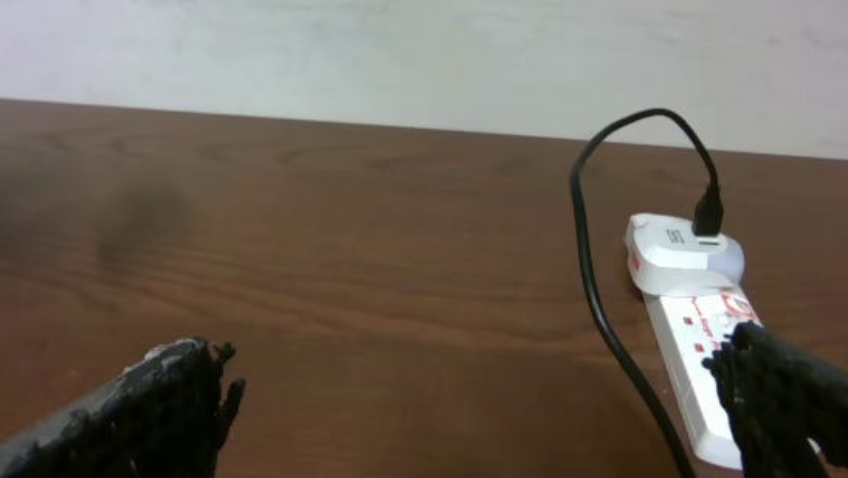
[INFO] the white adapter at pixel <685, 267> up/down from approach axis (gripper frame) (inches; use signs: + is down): 4.0
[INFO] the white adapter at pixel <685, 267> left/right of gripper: right
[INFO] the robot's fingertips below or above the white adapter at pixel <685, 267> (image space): below
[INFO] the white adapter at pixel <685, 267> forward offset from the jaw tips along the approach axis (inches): 7.8
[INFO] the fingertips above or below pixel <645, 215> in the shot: below
